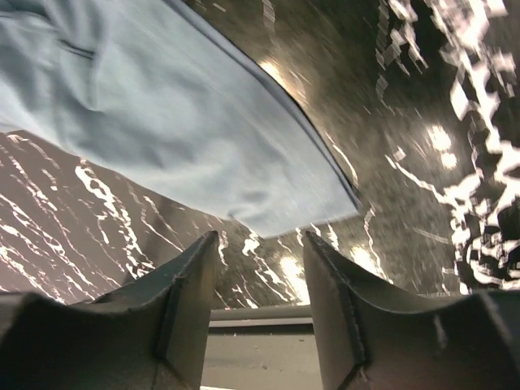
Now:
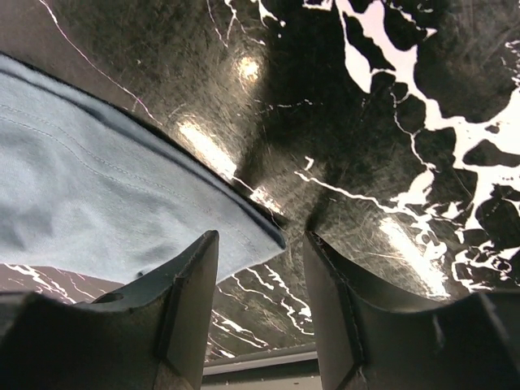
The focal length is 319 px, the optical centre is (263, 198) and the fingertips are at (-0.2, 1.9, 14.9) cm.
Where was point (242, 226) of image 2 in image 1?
[331, 189]
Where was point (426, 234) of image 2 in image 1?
[459, 222]
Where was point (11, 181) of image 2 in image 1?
[172, 116]
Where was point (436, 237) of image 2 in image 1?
[465, 225]
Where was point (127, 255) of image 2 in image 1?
[239, 190]
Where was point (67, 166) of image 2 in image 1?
[226, 115]
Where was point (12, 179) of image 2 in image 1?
[174, 114]
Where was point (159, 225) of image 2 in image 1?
[269, 174]
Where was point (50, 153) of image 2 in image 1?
[213, 102]
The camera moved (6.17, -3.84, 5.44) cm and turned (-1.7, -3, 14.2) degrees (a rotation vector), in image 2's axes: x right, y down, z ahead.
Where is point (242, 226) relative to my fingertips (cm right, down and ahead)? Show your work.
Match in image 1: (331, 189)
Lens distortion: small
Corrected for the turn = (331, 189) rotated by (1.7, 3, -14.2) degrees = (343, 161)
Parallax in x = 343 - 242 = 101 px
Pixels from centre = 343 - 263 = 80 px
Depth = (focal length * move right - pixels from centre * move ahead) / parallax = (319 * 6.17 - 80 * 5.44) / 101 = (1968.23 - 435.2) / 101 = 1533.03 / 101 = 15.2 cm
Right of the camera = (x - centre x) * depth / focal length = (242 - 263) * 15.2 / 319 = -1.0 cm
Down from the camera = (y - centre y) * depth / focal length = (226 - 198) * 15.2 / 319 = 1.3 cm
Offset = (right, down, depth) - fingertips = (-1.0, 1.3, 15.2) - (-0.2, 1.9, 14.9) = (-0.8, -0.6, 0.3) cm
Would the fingertips close on that exact spot? maybe
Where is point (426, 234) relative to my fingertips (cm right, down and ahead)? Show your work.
Match in image 1: (459, 222)
Lens distortion: small
Corrected for the turn = (459, 222) rotated by (1.7, 3, -14.2) degrees = (481, 161)
Parallax in y = 161 - 234 = -73 px
Pixels from centre = 161 - 198 = -37 px
Depth = (focal length * move down - pixels from centre * move ahead) / parallax = (319 * (-3.84) - (-37) * 5.44) / (-73) = (-1224.96 - (-201.28)) / (-73) = -1023.68 / (-73) = 14.0 cm
Right of the camera = (x - centre x) * depth / focal length = (426 - 263) * 14.0 / 319 = 7.2 cm
Down from the camera = (y - centre y) * depth / focal length = (234 - 198) * 14.0 / 319 = 1.6 cm
Offset = (right, down, depth) - fingertips = (7.2, 1.6, 14.0) - (-0.2, 1.9, 14.9) = (7.4, -0.3, -0.9) cm
Would the fingertips close on that exact spot? no
